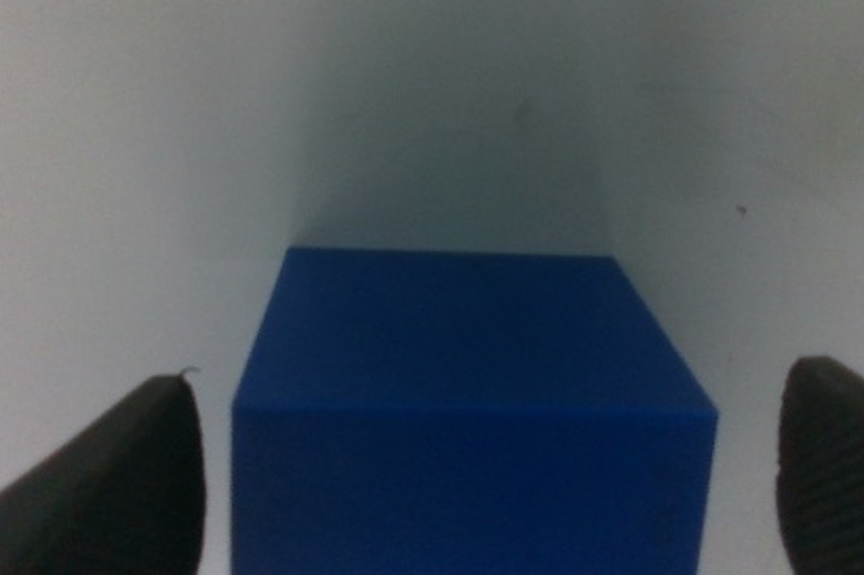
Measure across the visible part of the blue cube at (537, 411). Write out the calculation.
Actual size ≈ 5.5 cm
Edge pixels: (232, 411), (715, 411)
Apparent size = 715 - 232 = 483 px
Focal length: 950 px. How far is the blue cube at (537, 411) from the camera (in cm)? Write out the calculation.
Distance = focal length × actual size / apparent size = 950 × 5.5 / 483 = 10.8 cm
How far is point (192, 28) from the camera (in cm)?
13.5
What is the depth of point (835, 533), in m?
0.10
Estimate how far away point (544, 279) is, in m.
0.14
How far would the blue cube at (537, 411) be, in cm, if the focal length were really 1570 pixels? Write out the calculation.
Distance = focal length × actual size / apparent size = 1570 × 5.5 / 483 = 17.9 cm
